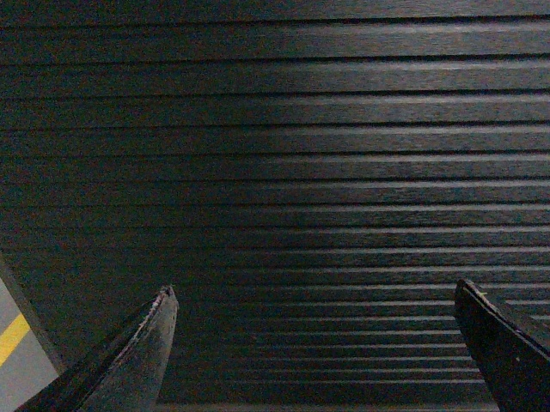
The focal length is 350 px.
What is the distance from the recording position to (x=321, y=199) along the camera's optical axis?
0.950 feet

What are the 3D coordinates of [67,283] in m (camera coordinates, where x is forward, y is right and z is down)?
(0.342, -0.212, 0.069)

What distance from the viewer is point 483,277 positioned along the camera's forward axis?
1.080 ft

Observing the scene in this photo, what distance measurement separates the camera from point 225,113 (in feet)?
0.836

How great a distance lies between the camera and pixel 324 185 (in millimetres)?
284

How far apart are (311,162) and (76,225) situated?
0.217 m

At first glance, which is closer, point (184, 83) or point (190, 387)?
point (184, 83)

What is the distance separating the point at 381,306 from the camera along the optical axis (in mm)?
351

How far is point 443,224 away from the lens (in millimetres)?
302

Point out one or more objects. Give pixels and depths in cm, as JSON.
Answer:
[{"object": "checkout", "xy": [284, 172], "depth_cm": 27.7}]

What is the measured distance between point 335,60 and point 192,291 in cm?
24.0

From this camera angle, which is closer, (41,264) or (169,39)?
(169,39)

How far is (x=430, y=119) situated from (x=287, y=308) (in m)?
0.221

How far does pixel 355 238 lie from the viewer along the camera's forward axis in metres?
0.308

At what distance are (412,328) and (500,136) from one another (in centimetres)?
20.9

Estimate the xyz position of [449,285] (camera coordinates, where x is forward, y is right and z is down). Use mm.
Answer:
(322, 155, 67)

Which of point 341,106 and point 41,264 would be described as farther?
point 41,264

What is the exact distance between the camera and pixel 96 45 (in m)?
0.236
